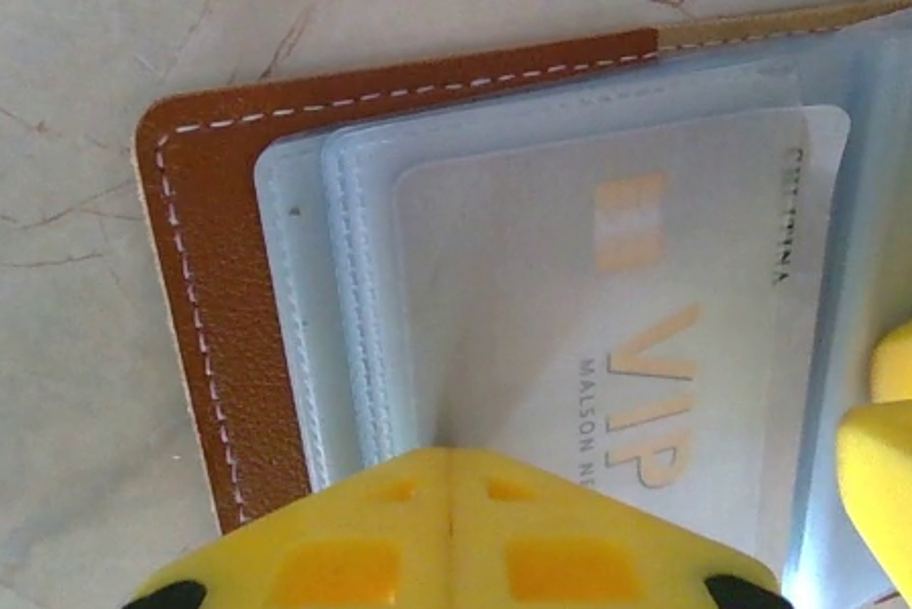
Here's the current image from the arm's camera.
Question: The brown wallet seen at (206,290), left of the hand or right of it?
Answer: left

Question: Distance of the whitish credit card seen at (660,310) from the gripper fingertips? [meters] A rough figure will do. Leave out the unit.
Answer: 0.03

